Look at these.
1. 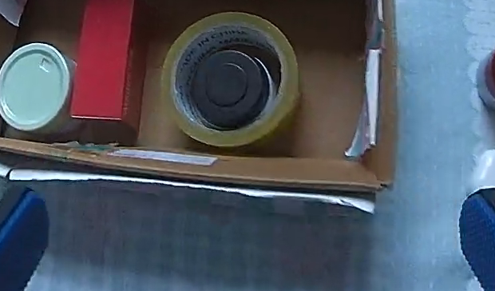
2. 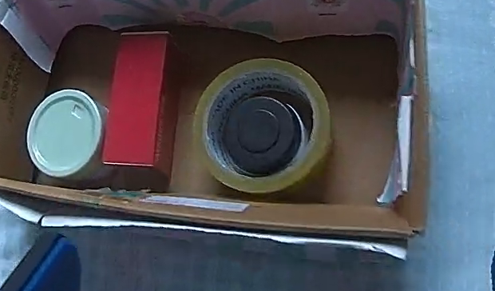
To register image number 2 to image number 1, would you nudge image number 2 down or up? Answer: Up
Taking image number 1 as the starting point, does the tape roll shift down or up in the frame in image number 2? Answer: Down
